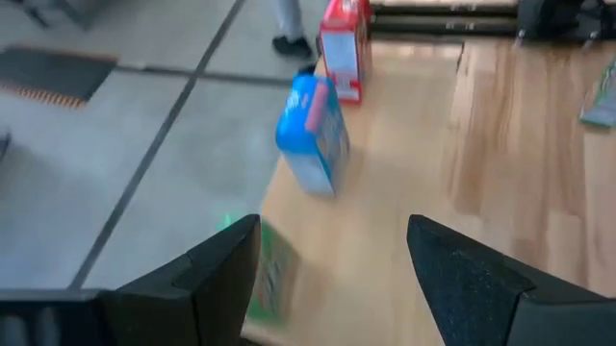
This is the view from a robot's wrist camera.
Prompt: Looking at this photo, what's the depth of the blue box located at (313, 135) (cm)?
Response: Approximately 26.6 cm

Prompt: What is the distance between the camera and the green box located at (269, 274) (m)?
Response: Approximately 0.262 m

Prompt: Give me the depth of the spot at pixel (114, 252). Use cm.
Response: Approximately 162.0 cm

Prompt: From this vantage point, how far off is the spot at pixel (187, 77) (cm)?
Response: Approximately 212.1 cm

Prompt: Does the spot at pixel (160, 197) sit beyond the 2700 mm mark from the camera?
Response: No

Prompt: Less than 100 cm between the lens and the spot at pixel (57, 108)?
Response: No

